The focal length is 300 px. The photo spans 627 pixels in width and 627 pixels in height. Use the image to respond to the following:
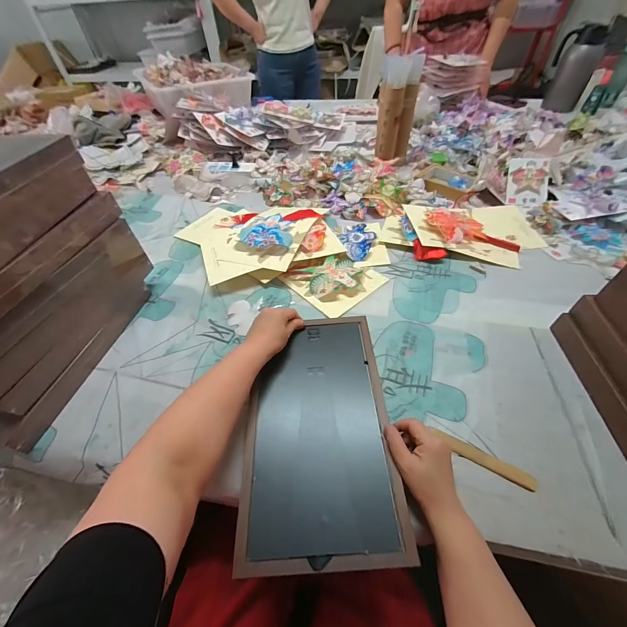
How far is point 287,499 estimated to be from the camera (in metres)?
0.37

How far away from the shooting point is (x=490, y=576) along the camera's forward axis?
30.4 centimetres

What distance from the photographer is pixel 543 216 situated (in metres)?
0.77

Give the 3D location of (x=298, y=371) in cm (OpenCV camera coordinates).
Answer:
(-2.4, 9.3, 48.1)

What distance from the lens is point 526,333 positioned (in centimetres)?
55.8

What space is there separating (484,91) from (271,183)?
1190 millimetres

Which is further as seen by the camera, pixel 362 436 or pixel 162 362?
pixel 162 362

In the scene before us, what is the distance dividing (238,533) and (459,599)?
0.24 m

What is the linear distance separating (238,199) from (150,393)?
67.1 cm

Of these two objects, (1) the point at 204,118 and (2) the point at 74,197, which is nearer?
(2) the point at 74,197

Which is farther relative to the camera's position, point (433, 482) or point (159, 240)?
point (159, 240)

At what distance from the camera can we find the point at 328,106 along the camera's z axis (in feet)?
4.97

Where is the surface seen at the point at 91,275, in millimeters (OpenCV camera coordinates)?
(-386, -66, 521)

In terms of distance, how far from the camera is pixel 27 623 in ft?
0.62

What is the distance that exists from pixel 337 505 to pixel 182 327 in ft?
1.41

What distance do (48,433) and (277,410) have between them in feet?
1.23

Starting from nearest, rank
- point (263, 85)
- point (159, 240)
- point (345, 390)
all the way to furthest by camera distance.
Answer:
point (345, 390)
point (159, 240)
point (263, 85)

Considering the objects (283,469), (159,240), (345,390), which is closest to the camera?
(283,469)

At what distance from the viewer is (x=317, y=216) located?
0.79 meters

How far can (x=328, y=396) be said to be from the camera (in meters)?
0.45

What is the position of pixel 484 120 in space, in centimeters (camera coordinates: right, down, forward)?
(66.1, -74.9, 116.0)

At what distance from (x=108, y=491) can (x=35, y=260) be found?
363 millimetres

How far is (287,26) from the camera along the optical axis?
4.980 ft
